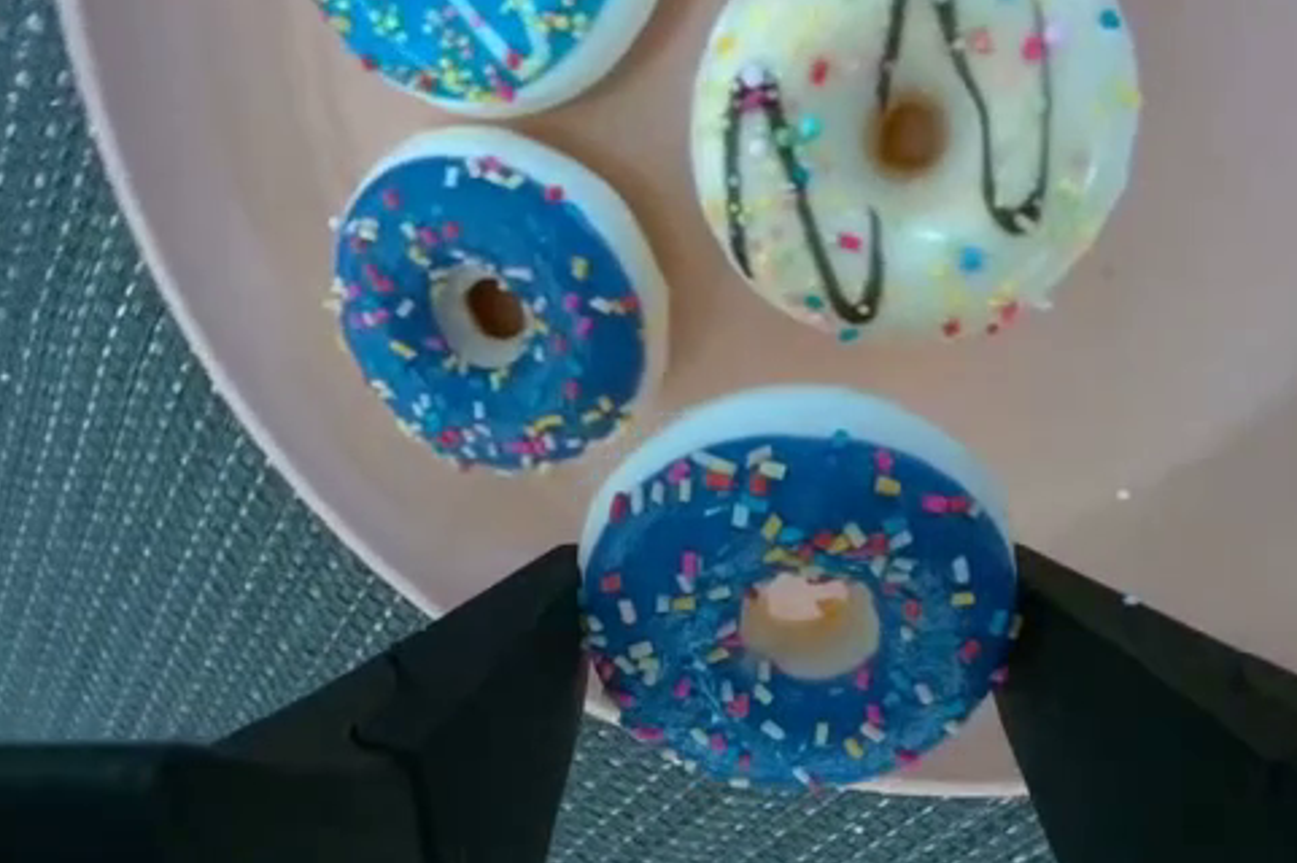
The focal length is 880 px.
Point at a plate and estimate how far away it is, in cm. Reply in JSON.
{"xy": [1265, 427], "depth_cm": 11.4}
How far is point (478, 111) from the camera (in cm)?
11.0
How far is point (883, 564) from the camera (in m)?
0.087
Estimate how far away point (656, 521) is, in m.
0.087
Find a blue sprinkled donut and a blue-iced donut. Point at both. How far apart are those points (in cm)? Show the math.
Blue sprinkled donut: pixel (494, 22), depth ≈ 9.7 cm
Blue-iced donut: pixel (804, 494), depth ≈ 8.4 cm
Offset in the image plane ≈ 6.1 cm
Depth offset = 9.7 - 8.4 = 1.3 cm
Distance = √(offset in the image plane² + depth offset²) = √(6.1² + 1.3²) = 6.2 cm
